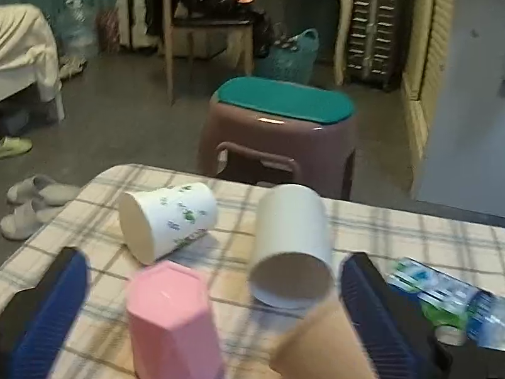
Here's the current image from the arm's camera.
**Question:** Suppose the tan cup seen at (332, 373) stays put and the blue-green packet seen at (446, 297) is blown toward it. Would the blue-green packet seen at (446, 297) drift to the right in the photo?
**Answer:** no

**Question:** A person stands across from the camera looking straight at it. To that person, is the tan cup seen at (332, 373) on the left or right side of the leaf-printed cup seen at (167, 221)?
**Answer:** left

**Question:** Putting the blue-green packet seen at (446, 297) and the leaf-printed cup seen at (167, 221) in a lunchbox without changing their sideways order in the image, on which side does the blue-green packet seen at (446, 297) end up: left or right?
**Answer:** right

